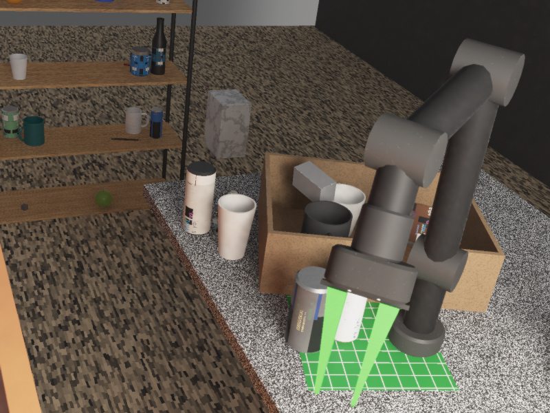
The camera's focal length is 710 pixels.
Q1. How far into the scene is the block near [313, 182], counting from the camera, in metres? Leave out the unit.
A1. 1.31

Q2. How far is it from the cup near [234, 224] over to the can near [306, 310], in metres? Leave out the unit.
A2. 0.25

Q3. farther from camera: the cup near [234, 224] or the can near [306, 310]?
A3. cup

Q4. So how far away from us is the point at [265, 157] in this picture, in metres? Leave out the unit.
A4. 1.39

